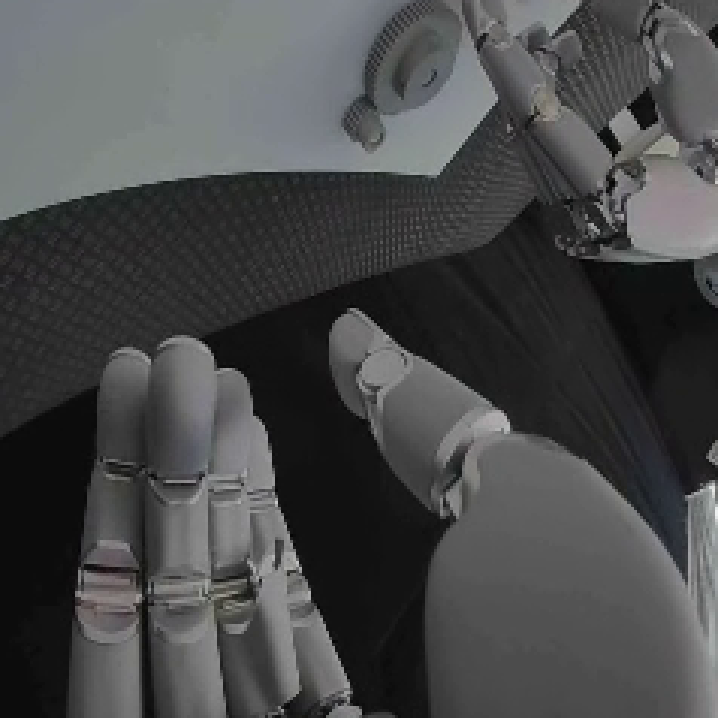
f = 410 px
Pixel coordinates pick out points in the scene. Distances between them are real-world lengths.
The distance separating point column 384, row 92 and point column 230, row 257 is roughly 12.6 cm.
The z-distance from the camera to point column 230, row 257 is 26.2 cm.
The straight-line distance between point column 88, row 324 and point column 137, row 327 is 3.7 cm.
